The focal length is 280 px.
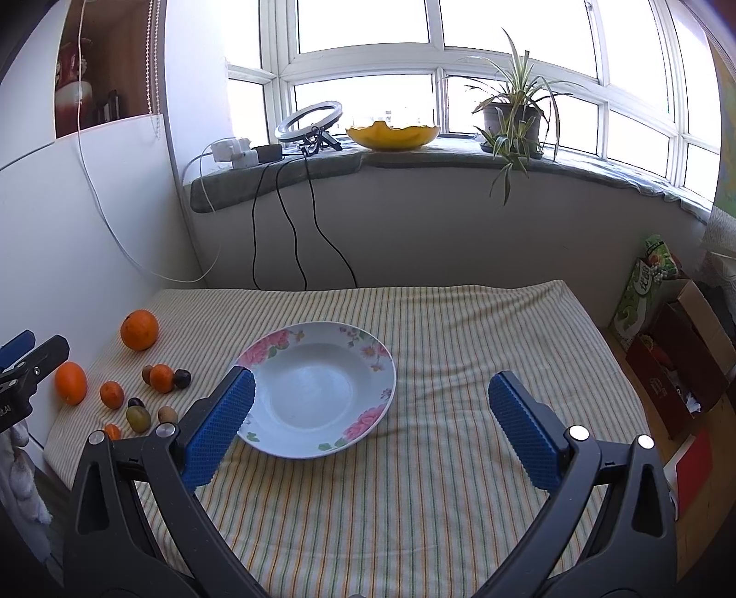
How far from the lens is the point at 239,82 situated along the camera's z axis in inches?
31.63

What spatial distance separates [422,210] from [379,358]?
13.41 inches

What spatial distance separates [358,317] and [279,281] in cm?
30.4

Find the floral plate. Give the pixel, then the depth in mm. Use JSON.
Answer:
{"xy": [368, 354], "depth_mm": 304}

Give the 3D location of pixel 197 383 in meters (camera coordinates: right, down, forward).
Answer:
(-0.217, 0.118, 0.301)

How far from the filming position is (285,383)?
0.964ft

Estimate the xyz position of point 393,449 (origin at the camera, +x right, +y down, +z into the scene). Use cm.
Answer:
(2.3, 14.3, 22.7)

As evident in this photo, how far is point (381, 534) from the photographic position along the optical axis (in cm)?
15.9

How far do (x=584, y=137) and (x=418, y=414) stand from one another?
153.0 cm

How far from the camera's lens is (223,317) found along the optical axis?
1.350 ft

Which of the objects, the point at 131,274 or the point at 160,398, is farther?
the point at 131,274

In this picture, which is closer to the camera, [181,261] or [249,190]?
[249,190]

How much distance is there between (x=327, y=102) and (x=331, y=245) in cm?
65.3

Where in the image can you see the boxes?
(680, 368)

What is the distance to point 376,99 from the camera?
105.7 cm

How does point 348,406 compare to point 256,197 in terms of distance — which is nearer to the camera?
point 348,406

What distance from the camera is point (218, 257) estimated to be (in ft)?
2.026

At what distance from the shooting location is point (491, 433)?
8.87 inches

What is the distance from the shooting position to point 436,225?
0.543 m
